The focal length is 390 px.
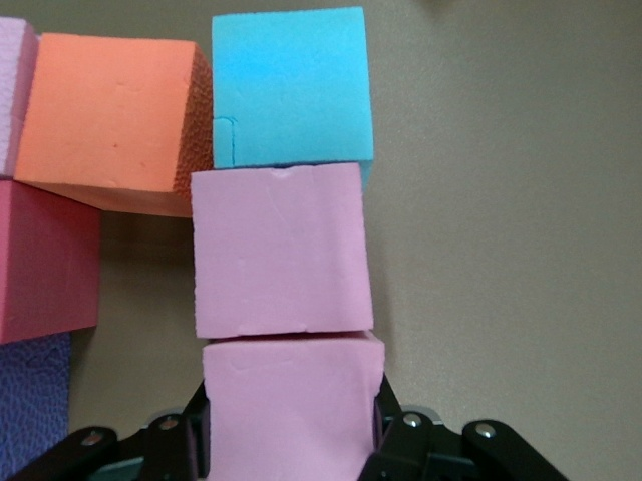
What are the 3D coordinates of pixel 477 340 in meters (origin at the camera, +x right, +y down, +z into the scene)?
(0.076, 0.048, 0.189)

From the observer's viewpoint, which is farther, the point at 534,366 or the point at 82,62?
the point at 534,366

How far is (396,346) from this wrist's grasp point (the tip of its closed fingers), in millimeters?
54

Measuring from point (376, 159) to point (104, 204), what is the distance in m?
0.13

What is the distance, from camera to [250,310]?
0.432 ft

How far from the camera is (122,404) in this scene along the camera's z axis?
0.617 ft

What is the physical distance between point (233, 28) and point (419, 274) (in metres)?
0.14

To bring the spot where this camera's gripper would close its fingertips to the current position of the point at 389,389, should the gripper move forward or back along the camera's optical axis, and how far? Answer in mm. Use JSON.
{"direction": "back", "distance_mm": 29}

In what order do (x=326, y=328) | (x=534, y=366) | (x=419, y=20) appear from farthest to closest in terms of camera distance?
1. (x=419, y=20)
2. (x=534, y=366)
3. (x=326, y=328)

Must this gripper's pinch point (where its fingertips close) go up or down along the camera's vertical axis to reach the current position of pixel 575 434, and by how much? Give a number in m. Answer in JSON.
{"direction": "down", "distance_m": 0.032}

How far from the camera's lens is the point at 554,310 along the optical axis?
0.625 ft

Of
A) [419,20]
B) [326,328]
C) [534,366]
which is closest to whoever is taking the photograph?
[326,328]

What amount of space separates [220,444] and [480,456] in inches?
3.09

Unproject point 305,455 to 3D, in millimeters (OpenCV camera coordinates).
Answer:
(-6, 70, 126)

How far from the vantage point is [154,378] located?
7.46 inches

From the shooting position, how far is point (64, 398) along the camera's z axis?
0.18 metres

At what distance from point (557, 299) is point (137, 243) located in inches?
8.38

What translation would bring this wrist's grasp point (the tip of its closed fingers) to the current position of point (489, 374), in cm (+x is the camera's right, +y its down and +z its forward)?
(9.1, 0.5, 2.4)

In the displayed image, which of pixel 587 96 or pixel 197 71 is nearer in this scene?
pixel 197 71

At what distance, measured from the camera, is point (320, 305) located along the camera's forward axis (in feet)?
0.43

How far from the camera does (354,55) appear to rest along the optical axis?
0.14 metres

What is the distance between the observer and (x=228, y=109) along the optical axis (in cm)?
14.3

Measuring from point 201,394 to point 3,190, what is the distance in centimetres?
10.3

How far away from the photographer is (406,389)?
18.7cm

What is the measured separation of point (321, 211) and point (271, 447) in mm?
80

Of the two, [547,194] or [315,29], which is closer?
[315,29]

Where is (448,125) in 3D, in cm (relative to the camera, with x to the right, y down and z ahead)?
(6.6, -6.1, 20.3)
